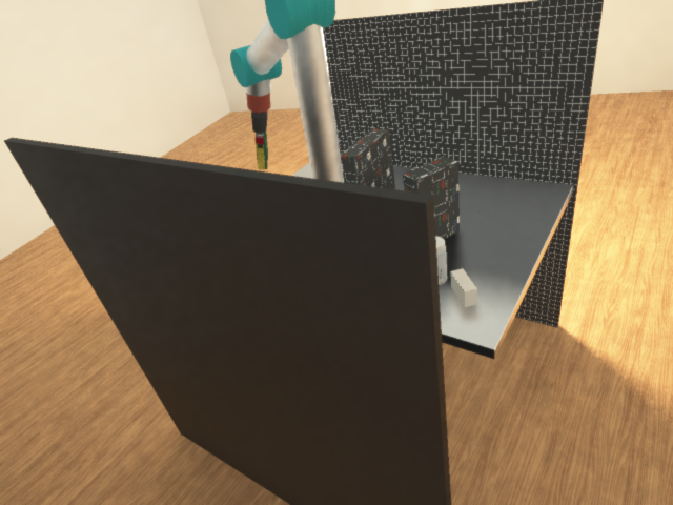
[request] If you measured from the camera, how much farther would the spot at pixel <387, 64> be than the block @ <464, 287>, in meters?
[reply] 0.52 meters
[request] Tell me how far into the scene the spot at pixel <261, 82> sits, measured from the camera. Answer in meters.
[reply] 1.18 meters
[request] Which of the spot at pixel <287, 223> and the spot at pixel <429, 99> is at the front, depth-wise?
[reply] The spot at pixel <287, 223>
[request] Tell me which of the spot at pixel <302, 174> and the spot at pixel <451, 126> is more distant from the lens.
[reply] The spot at pixel <302, 174>
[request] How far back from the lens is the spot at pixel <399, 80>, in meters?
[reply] 1.62 meters
